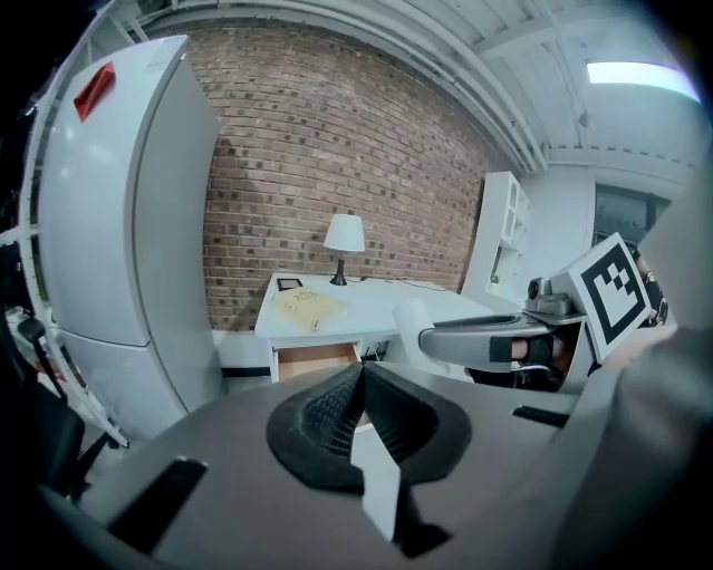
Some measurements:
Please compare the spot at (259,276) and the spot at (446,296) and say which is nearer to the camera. The spot at (259,276)
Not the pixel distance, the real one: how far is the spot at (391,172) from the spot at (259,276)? 1.076 metres
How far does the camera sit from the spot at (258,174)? 0.725 metres
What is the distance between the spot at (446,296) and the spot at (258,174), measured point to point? 1.376 metres
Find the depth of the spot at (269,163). 0.726 metres
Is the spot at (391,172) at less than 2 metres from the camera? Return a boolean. True
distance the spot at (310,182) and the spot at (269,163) 0.250 metres
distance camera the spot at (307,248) 0.968 metres
